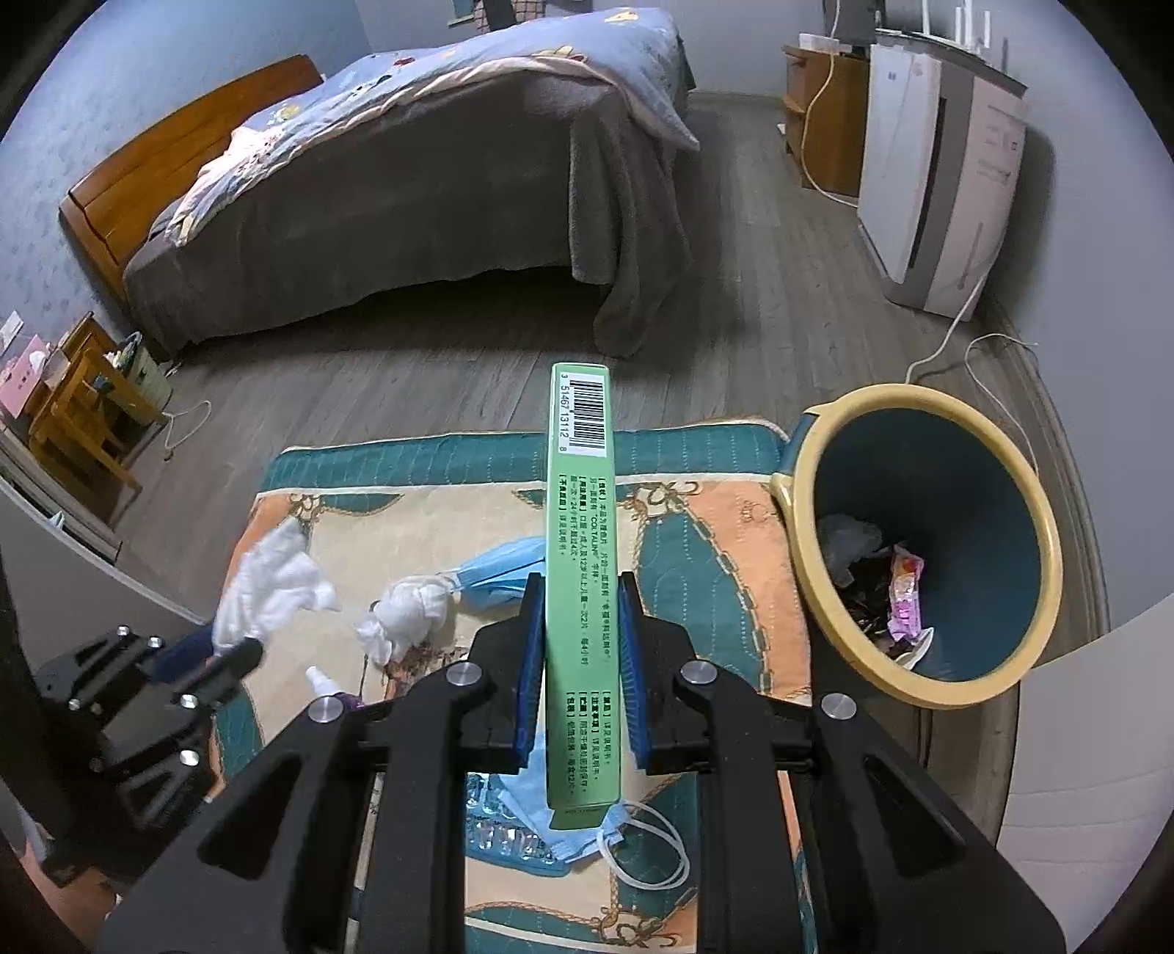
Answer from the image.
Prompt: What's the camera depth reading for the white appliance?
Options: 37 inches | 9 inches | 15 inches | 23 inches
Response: 23 inches

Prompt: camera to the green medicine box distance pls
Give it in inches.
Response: 5 inches

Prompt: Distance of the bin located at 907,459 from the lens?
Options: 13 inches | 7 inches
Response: 13 inches

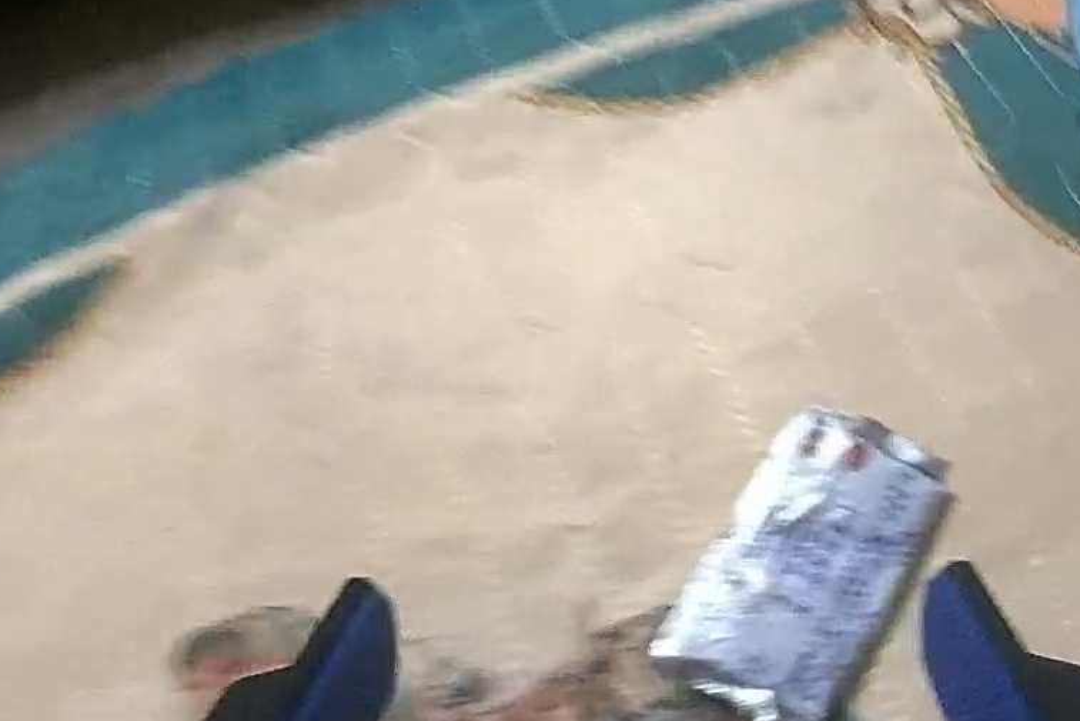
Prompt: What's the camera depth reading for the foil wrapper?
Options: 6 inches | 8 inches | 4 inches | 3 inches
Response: 6 inches

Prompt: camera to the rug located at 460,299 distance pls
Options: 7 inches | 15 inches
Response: 7 inches

